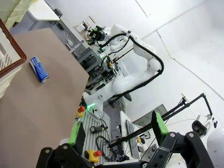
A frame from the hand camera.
Comparing the surface at <142, 90> and the surface at <66, 118>, the smaller distance from the camera belongs to the surface at <66, 118>.
Depth-wise, the surface at <109, 16> exceeds the can at <38, 69> by 3.28m.
The distance from the camera to the surface at <141, 18> comes out to 3.83m.
From the lens, the surface at <116, 12> is about 3.74m away.
In this image, the depth of the surface at <158, 124> is roughly 0.12m.
Along the camera's viewing axis, the surface at <198, 154> is 0.07m out.
Going straight from the surface at <66, 118> to the surface at <142, 90> covers 3.92m.
